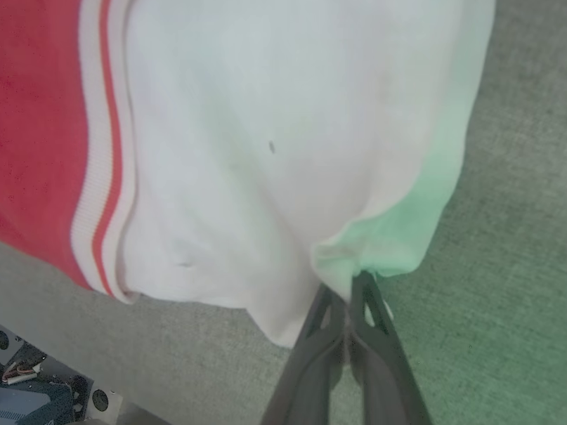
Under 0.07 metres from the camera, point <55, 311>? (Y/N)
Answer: N.
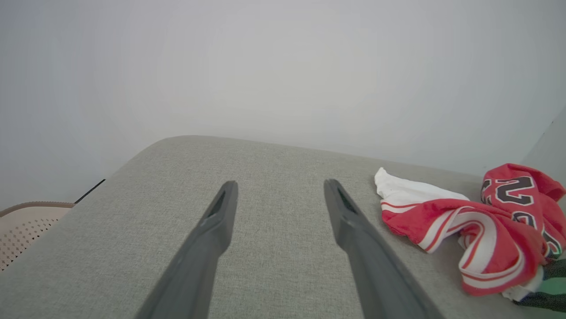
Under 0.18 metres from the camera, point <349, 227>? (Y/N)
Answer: Y.
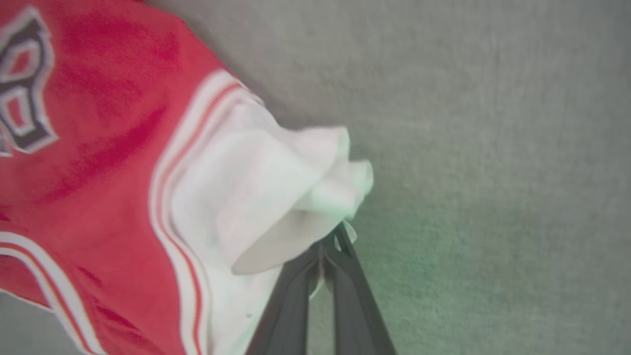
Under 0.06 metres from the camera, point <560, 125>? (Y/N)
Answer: N.
